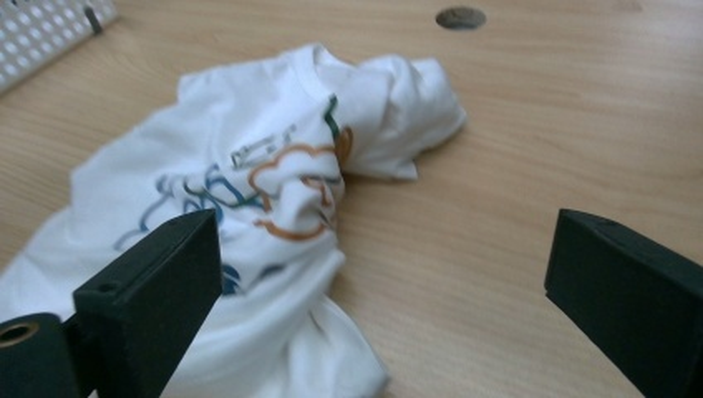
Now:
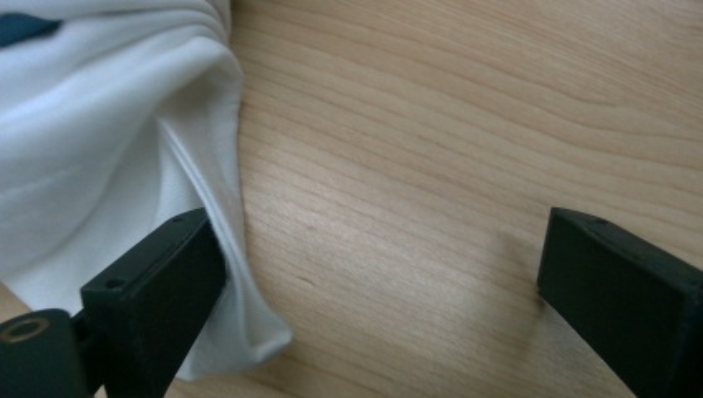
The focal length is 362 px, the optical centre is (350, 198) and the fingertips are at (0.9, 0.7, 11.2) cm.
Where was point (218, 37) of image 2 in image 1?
[336, 245]
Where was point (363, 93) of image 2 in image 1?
[414, 270]
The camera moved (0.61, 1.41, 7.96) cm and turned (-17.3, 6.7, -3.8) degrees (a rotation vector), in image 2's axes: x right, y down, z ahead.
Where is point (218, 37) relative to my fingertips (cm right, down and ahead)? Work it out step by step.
Same point in image 1: (336, 245)
Lens distortion: small
With the camera's turn undone = (336, 245) rotated by (17.3, -6.7, 3.8) degrees = (293, 132)
Shift in y = 132 - 37 = 95 px
Pixels from centre = 132 - 198 = -66 px
Depth = (focal length * move down - pixels from centre * move ahead) / shift = (362 * 1.41 - (-66) * 7.96) / 95 = (510.42 - (-525.36)) / 95 = 1035.78 / 95 = 10.9 cm
Right of the camera = (x - centre x) * depth / focal length = (218 - 350) * 10.9 / 362 = -4.0 cm
Down from the camera = (y - centre y) * depth / focal length = (37 - 198) * 10.9 / 362 = -4.8 cm
Offset = (right, down, depth) - fingertips = (-4.0, -4.8, 10.9) - (0.9, 0.7, 11.2) = (-4.9, -5.5, -0.3) cm
Between the fingers? no
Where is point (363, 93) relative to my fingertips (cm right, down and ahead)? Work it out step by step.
Same point in image 1: (414, 270)
Lens distortion: small
With the camera's turn undone = (414, 270) rotated by (17.3, -6.7, 3.8) degrees = (369, 162)
Shift in y = 162 - 93 = 69 px
Pixels from centre = 162 - 198 = -36 px
Depth = (focal length * move down - pixels from centre * move ahead) / shift = (362 * 1.41 - (-36) * 7.96) / 69 = (510.42 - (-286.56)) / 69 = 796.98 / 69 = 11.6 cm
Right of the camera = (x - centre x) * depth / focal length = (363 - 350) * 11.6 / 362 = 0.4 cm
Down from the camera = (y - centre y) * depth / focal length = (93 - 198) * 11.6 / 362 = -3.4 cm
Offset = (right, down, depth) - fingertips = (0.4, -3.4, 11.6) - (0.9, 0.7, 11.2) = (-0.5, -4.1, 0.4) cm
Between the fingers? no
